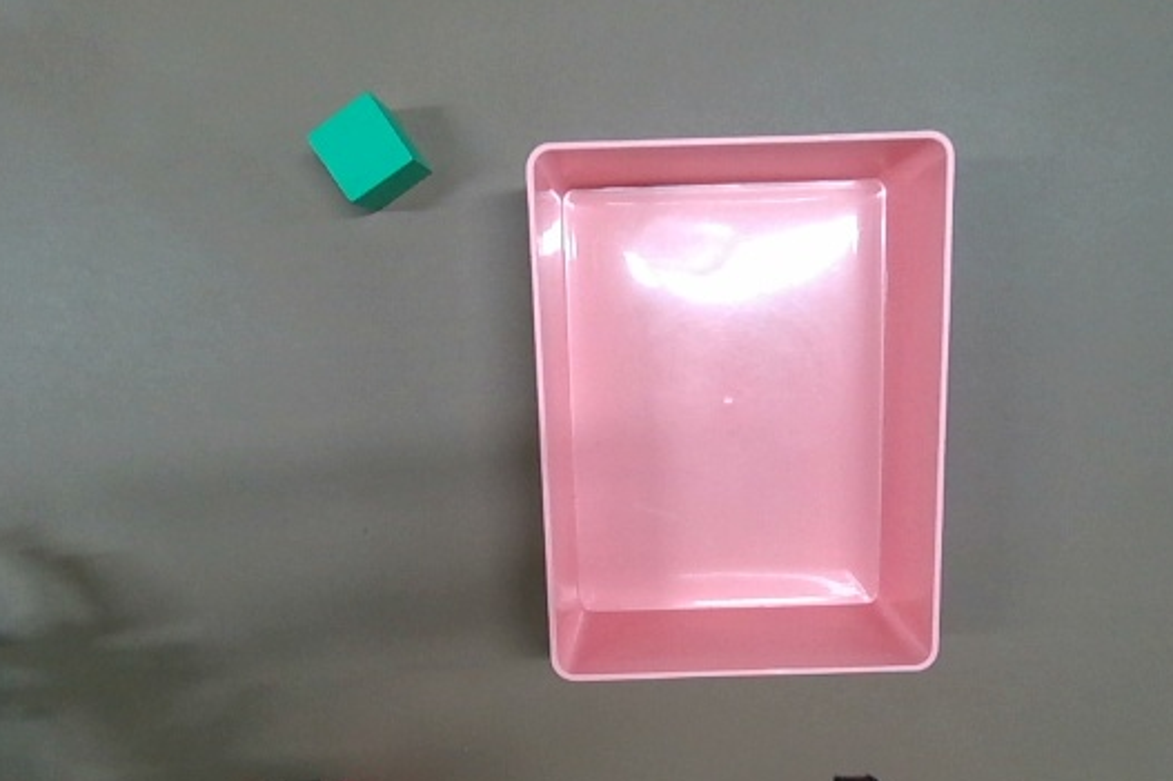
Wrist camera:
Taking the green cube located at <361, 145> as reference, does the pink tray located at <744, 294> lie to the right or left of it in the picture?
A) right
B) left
A
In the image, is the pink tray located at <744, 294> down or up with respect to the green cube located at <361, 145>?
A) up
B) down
B
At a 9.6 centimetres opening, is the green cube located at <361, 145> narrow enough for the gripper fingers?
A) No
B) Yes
B
